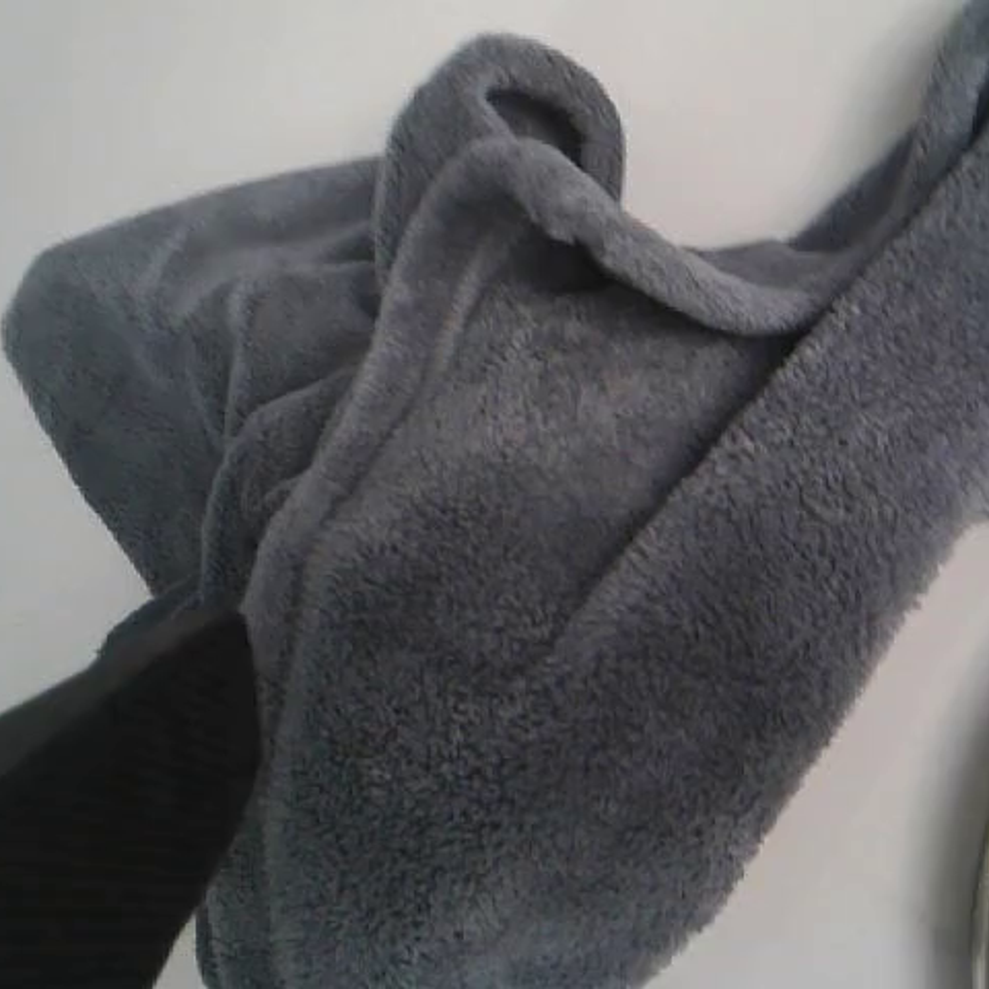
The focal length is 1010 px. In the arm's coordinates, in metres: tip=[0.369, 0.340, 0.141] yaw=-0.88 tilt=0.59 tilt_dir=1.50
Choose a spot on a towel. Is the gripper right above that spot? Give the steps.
Towel: pixel (575, 505)
Going straight down, the gripper lands at: (829, 642)
Error right in the picture ~ -0.054 m
Error up in the picture ~ 0.025 m
Picture right, in the arm's axes = (cos(yaw), sin(yaw)) = (cos(-0.88), sin(-0.88)) = (0.637, -0.771)
Picture up, in the arm's axes = (-sin(yaw), cos(yaw)) = (0.771, 0.637)
Move = error right * picture right + error up * picture up = -0.054 * (0.637, -0.771) + 0.025 * (0.771, 0.637) = (-0.015, 0.058) m
Goal = tip + move = (0.369, 0.340) + (-0.015, 0.058) = (0.354, 0.398) m
Distance to move = sqrt((-0.015)**2 + 0.058**2) = 0.060 m
Lined up (within 0.02 m)? 0.060 >= 0.02, so no
